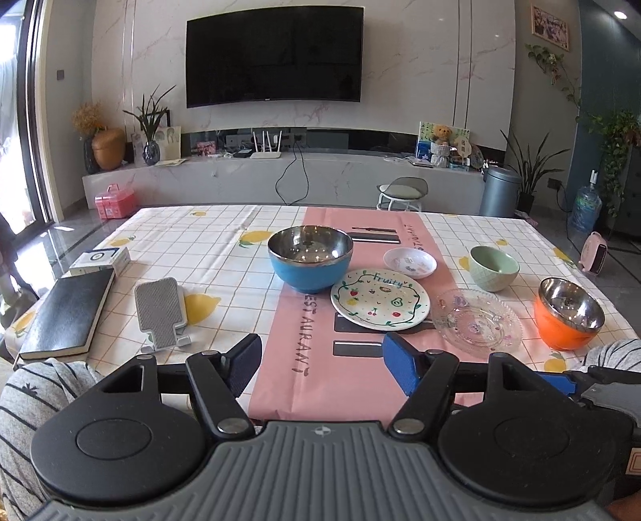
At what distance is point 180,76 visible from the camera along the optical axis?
170.7 cm

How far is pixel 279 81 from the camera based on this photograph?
5.541 ft

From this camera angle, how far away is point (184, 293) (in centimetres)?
44.3

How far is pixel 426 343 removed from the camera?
36.9cm

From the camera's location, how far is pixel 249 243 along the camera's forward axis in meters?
0.597

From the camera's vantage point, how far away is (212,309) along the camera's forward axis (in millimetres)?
418

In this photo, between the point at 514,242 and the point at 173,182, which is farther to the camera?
the point at 173,182

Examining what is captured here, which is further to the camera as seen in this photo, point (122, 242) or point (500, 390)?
point (122, 242)

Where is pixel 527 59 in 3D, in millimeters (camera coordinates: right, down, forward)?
(1620, -1637, 1489)

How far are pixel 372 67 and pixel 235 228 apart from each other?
5.643 feet

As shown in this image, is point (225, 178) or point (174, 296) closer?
point (174, 296)

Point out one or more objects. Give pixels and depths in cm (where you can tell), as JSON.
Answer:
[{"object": "blue bowl", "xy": [309, 259]}, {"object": "table", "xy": [208, 241], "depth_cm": 60.2}]

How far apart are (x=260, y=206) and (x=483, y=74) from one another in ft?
6.618

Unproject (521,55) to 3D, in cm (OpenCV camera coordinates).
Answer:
(155.4, -165.2, 148.5)

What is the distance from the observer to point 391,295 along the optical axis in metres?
0.449

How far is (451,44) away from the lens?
1.526 m

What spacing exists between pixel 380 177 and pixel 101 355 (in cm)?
182.2

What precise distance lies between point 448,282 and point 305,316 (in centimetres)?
26.3
